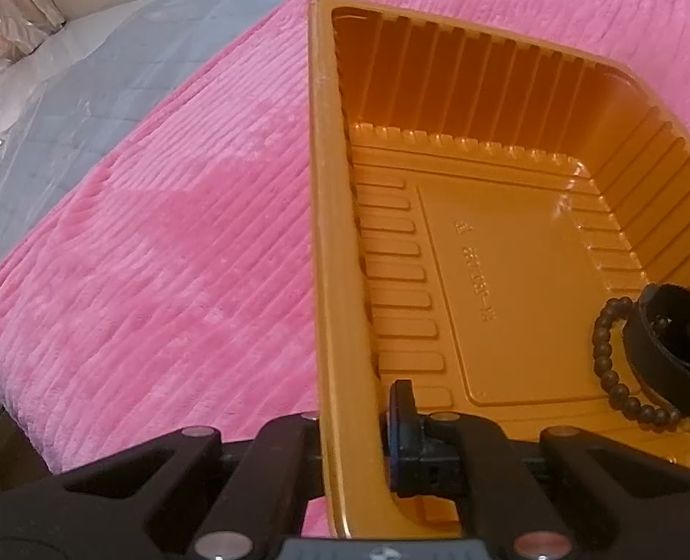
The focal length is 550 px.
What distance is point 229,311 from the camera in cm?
33.8

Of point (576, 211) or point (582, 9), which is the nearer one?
point (576, 211)

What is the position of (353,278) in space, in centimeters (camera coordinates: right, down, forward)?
(0.2, 0.0, 14.0)

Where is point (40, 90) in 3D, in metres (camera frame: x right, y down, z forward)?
(-0.639, -0.382, 0.950)

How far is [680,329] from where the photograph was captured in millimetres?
199

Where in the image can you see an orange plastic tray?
(318, 204)

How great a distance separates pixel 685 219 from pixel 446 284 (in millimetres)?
132

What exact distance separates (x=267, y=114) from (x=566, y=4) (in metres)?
0.306

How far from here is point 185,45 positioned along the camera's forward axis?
0.739m

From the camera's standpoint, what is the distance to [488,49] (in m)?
0.265

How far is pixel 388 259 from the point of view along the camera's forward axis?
231 millimetres

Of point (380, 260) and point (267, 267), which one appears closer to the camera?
point (380, 260)

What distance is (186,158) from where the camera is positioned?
49.0 cm

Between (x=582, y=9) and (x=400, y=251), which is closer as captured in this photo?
(x=400, y=251)

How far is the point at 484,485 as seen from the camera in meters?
0.078

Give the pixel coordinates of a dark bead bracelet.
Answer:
(605, 358)

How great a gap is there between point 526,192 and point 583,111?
2.83 inches

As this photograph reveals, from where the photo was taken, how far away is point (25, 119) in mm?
863

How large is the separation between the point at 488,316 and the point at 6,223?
25.16 inches
